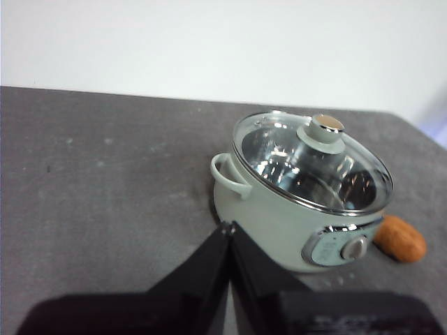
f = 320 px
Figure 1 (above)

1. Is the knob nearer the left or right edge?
right
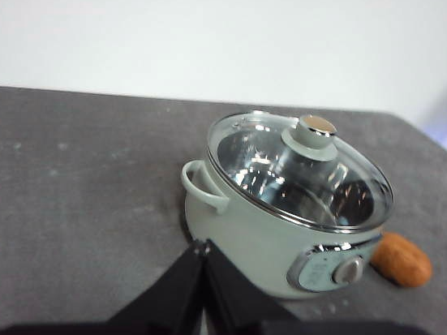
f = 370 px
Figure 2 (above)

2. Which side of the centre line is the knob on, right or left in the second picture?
right
